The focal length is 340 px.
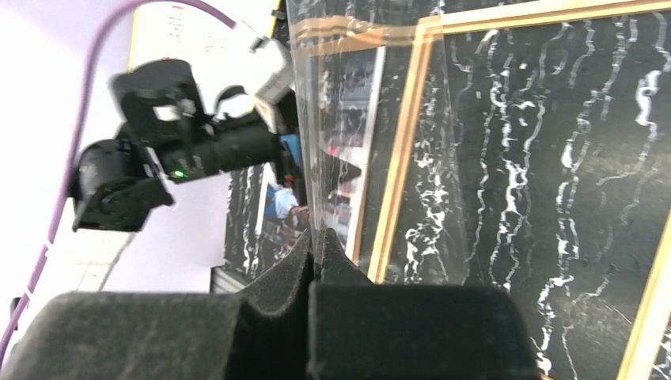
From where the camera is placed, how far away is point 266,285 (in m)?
0.082

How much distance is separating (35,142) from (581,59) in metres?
0.906

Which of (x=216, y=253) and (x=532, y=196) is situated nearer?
(x=532, y=196)

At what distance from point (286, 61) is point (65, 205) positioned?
25.2cm

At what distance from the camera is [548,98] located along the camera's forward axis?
15.44 inches

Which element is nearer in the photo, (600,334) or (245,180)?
(600,334)

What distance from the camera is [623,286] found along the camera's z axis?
1.122 ft

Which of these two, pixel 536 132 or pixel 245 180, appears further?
pixel 245 180

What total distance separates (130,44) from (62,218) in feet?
1.908

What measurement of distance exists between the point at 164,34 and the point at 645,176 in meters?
0.832

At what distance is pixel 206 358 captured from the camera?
0.104 feet

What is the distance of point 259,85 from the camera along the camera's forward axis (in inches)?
12.07

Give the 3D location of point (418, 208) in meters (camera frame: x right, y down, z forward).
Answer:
(0.122, 0.022, 0.510)

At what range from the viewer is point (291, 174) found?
37.0 centimetres

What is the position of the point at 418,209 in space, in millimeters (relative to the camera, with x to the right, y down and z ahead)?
(122, 23, 510)

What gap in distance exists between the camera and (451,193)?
47.4cm

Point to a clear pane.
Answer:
[324, 158]

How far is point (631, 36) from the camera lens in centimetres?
34.2
